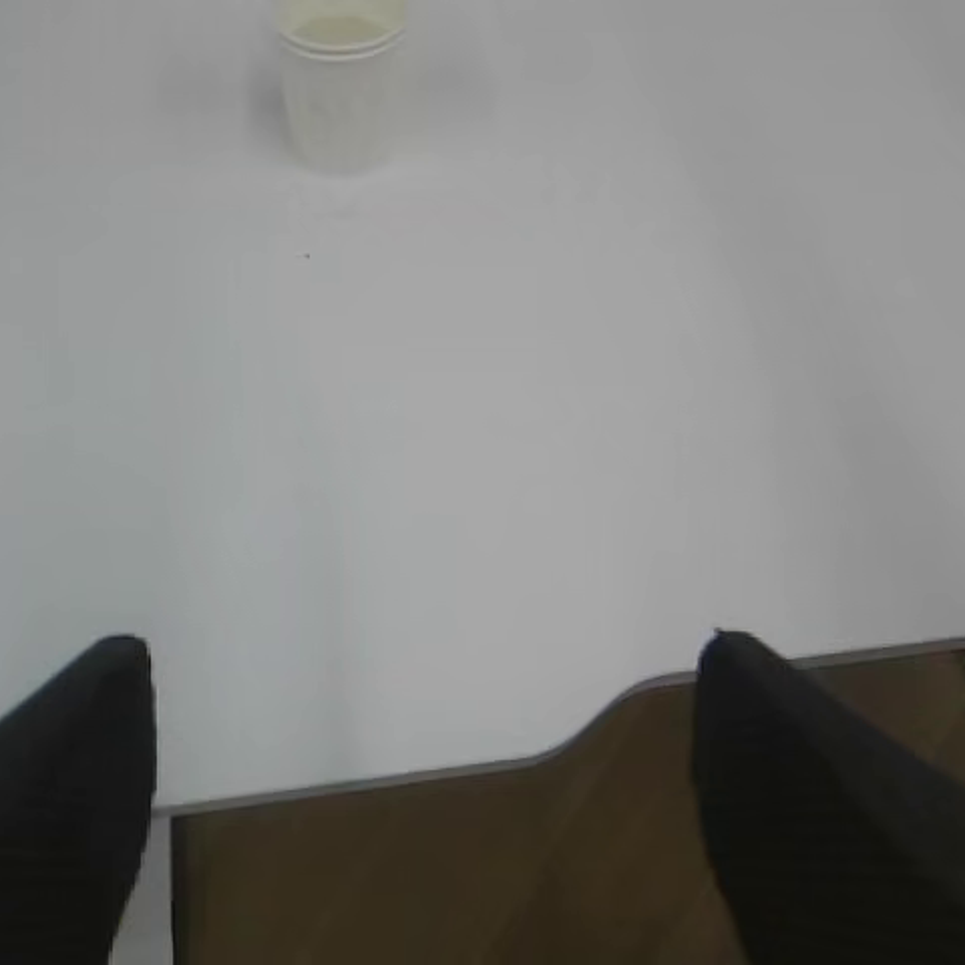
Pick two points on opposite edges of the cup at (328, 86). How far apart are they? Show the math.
Actual size: about 5.7 cm
Edge pixels: (282, 86), (397, 86)
Size in pixels = 397 - 282 = 115 px
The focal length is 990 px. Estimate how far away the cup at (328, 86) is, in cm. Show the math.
Depth = focal length * actual size / size in pixels = 990 * 5.7 / 115 = 49.1 cm
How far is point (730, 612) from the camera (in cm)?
41.0
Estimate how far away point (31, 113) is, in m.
0.545
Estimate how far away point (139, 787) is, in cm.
11.3
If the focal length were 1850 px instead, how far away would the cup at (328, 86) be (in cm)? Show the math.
Depth = focal length * actual size / size in pixels = 1850 * 5.7 / 115 = 91.7 cm
